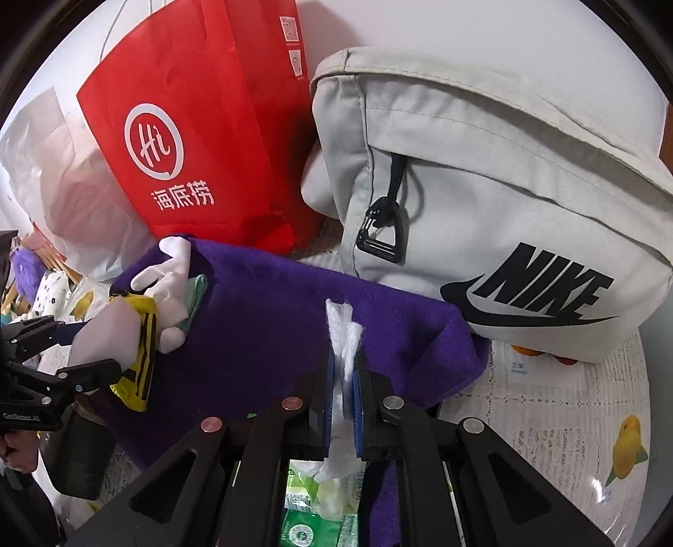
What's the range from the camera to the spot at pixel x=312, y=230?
10.1 inches
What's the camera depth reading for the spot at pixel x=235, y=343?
8.0 inches
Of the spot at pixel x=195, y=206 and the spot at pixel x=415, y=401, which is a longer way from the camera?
the spot at pixel x=195, y=206
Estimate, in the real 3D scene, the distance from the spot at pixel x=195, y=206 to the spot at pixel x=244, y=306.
4.4 inches
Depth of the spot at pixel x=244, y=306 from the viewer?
8.9 inches
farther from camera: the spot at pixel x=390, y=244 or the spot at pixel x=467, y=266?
the spot at pixel x=390, y=244
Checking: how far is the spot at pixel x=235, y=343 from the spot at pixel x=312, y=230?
5.2 inches
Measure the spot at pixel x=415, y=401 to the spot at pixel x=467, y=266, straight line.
3.3 inches
